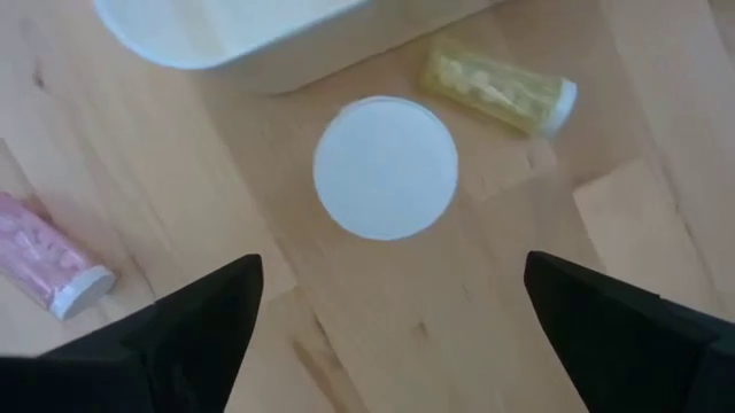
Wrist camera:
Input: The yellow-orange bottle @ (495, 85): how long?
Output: 65 millimeters
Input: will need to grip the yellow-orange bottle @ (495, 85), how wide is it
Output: 24 millimeters
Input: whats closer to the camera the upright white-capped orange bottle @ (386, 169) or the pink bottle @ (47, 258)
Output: the upright white-capped orange bottle
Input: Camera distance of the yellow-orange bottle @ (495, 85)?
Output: 165 millimeters
